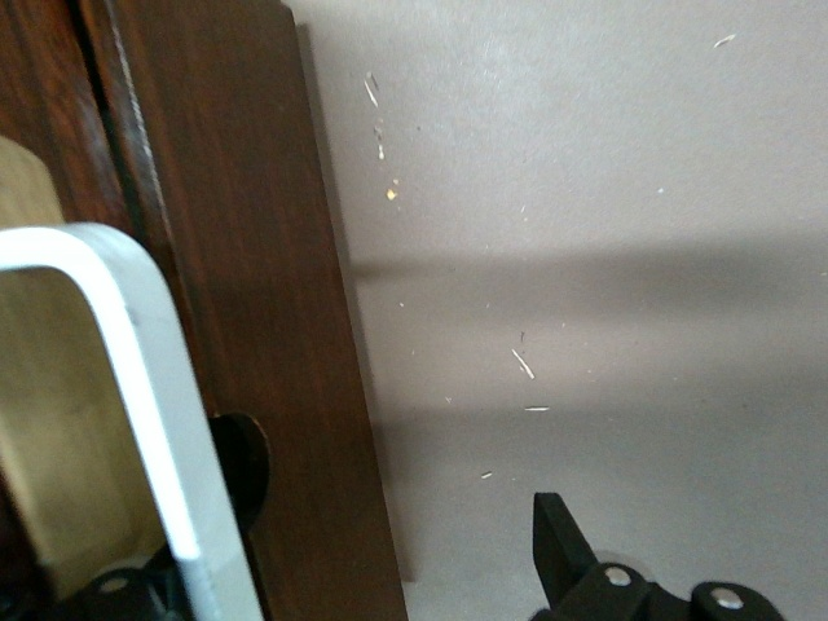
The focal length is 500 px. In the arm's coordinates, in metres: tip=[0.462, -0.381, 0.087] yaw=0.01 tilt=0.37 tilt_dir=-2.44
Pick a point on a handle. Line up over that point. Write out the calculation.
Handle: at (131, 388)
Going straight down, the gripper lands at: (450, 383)
Error right in the image ≈ -0.029 m
Error up in the image ≈ 0.067 m
Image right, in the arm's axes = (cos(yaw), sin(yaw)) = (cos(0.01), sin(0.01)) = (1.000, 0.010)
Image up, in the arm's axes = (-sin(yaw), cos(yaw)) = (-0.010, 1.000)
Move = error right * image right + error up * image up = -0.029 * (1.000, 0.010) + 0.067 * (-0.010, 1.000) = (-0.030, 0.067) m
New position = tip + move = (0.462, -0.381) + (-0.030, 0.067) = (0.432, -0.314) m
Distance to move = sqrt((-0.030)^2 + 0.067^2) = 0.073 m
Lined up before the move (within 0.02 m)? 0.073 >= 0.02, so no
